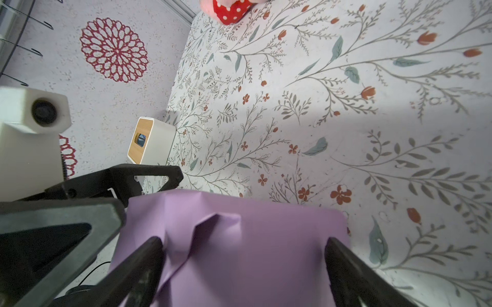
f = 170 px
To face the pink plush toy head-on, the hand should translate 1.1 inches left and 6.3 inches up.
